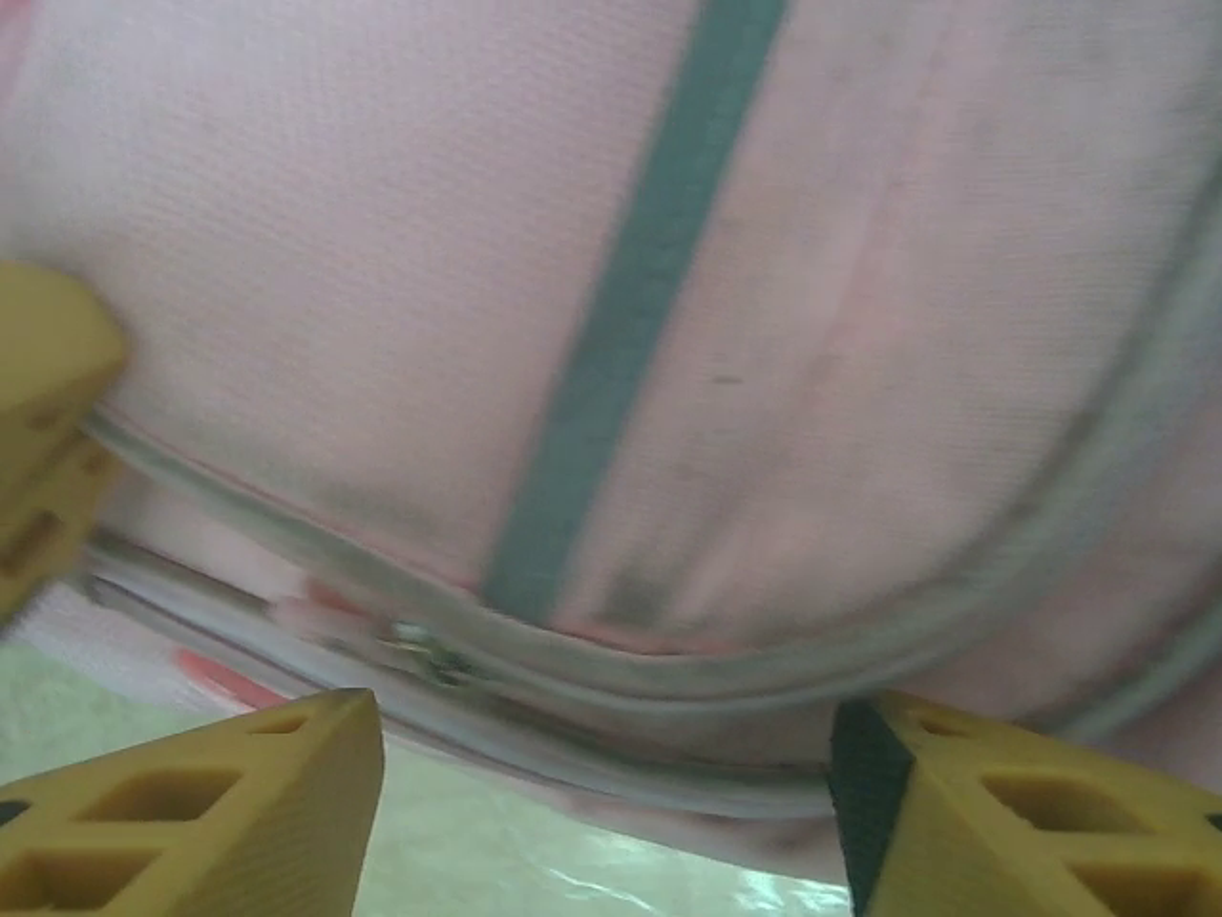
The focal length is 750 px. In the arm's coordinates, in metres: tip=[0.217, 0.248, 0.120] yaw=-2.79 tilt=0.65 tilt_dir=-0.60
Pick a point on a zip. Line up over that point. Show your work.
Zip: pixel (430, 660)
Spot straight below the gripper: (616, 722)
Error right in the image: about -0.026 m
Error up in the image: about 0.006 m
Image right, in the arm's axes = (cos(yaw), sin(yaw)) = (cos(-2.79), sin(-2.79)) = (-0.939, -0.344)
Image up, in the arm's axes = (-sin(yaw), cos(yaw)) = (0.344, -0.939)
Move = error right * image right + error up * image up = -0.026 * (-0.939, -0.344) + 0.006 * (0.344, -0.939) = (0.026, 0.003) m
Target = tip + move = (0.217, 0.248) + (0.026, 0.003) = (0.243, 0.251) m
Distance to move = sqrt(0.026^2 + 0.003^2) = 0.026 m
Lined up before the move (within 0.02 m)? 0.026 >= 0.02, so no
